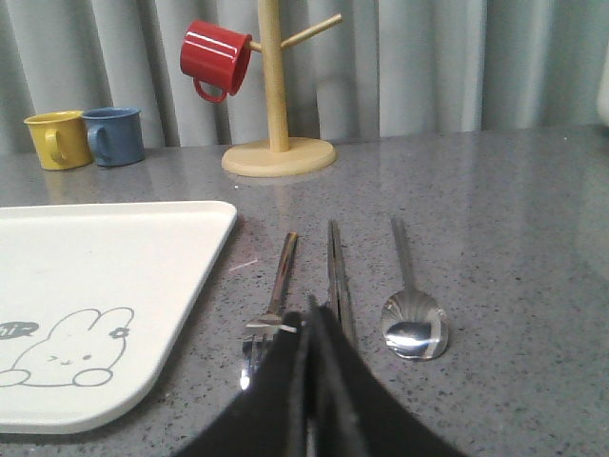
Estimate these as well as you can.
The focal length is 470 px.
Which vertical edge of the picture, left or right, is furthest from the spoon @ (x=413, y=321)?
=> Left
Counting pixel columns from the left edge, does the spoon @ (x=413, y=321) come after the middle column?
=> Yes
Of two statements, 'the white plate @ (x=102, y=281) is left of the centre' and 'the white plate @ (x=102, y=281) is right of the centre', which is true, the first or the second?
=> The first
